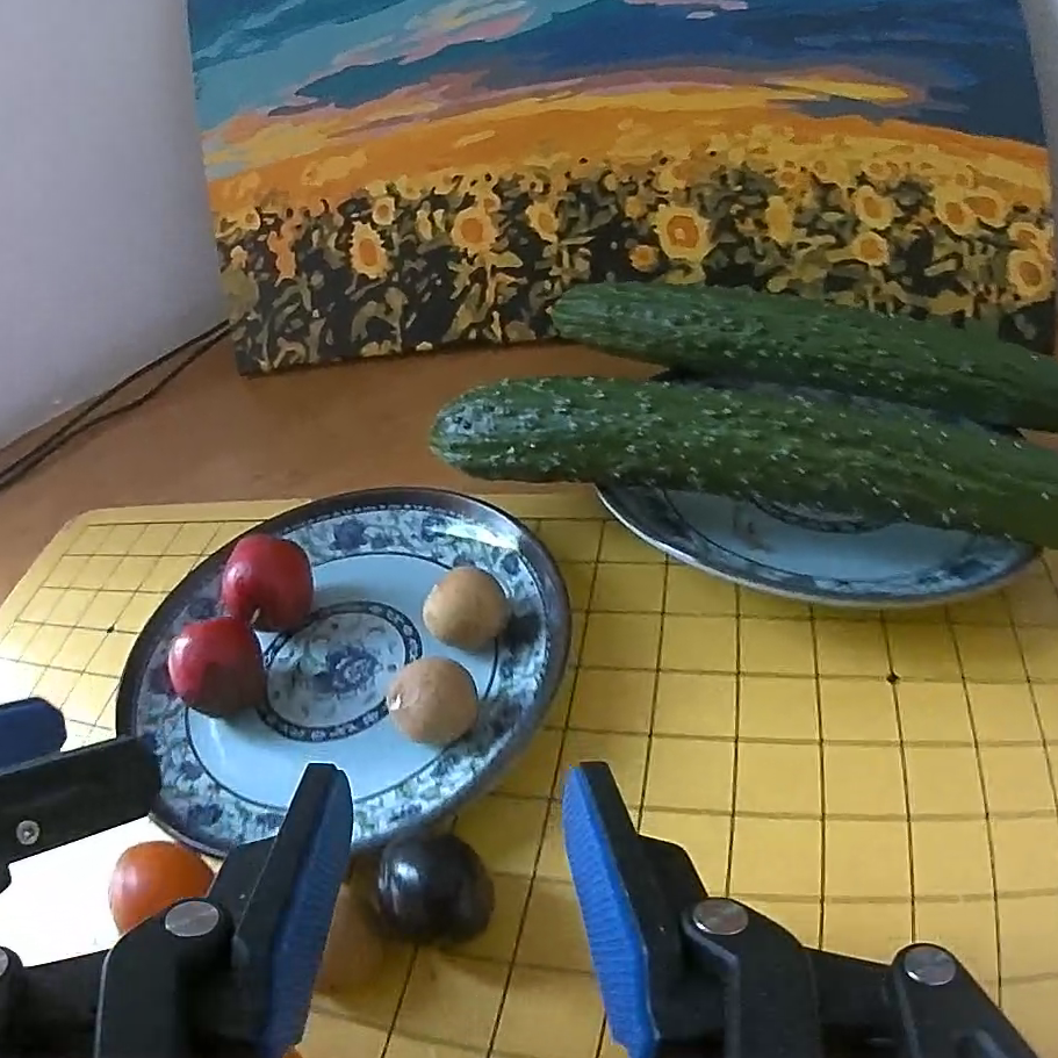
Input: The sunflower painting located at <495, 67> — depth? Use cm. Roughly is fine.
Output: Roughly 30 cm
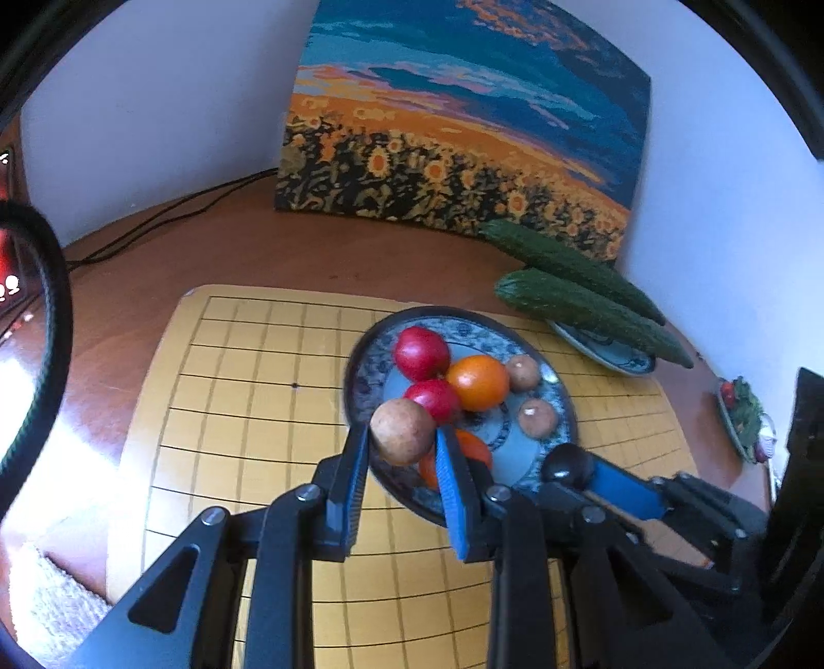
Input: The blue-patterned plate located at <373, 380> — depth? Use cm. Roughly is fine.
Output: Roughly 17 cm
